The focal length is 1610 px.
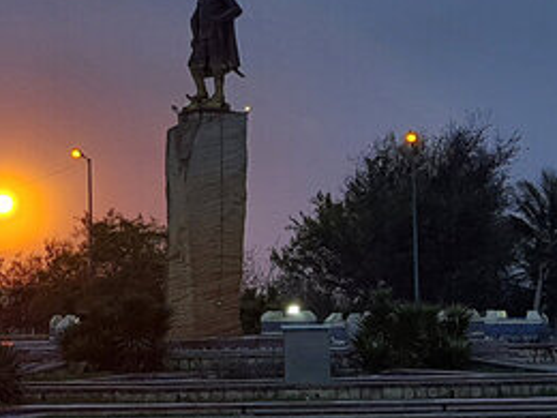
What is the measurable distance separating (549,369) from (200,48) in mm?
10740

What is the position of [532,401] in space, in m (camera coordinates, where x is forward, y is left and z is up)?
(27.47, -4.23, -3.22)

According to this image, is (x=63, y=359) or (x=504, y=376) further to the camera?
(x=63, y=359)

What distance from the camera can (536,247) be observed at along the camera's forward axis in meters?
75.8

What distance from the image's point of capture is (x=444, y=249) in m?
69.7

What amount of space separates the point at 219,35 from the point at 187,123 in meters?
2.40

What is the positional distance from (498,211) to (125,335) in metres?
41.7

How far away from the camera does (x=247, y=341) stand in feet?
116

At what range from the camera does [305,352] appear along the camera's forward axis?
2987 centimetres

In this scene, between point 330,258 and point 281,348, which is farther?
point 330,258

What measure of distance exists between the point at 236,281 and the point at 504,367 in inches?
245

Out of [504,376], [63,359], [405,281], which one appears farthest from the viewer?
[405,281]

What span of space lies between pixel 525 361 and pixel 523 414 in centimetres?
1527

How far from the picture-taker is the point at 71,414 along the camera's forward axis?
80.6 feet

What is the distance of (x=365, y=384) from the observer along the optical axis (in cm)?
2935

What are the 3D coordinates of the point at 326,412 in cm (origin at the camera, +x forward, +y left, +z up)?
(2530, -74, -317)

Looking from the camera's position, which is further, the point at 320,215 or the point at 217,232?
the point at 320,215

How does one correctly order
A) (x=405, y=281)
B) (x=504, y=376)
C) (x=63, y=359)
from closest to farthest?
(x=504, y=376) < (x=63, y=359) < (x=405, y=281)

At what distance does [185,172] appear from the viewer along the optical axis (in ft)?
119

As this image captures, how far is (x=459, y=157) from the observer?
75.8 metres

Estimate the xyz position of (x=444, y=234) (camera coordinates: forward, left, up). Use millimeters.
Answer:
(69509, -7061, -1086)

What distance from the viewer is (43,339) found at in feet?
209

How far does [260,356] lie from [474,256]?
3738cm
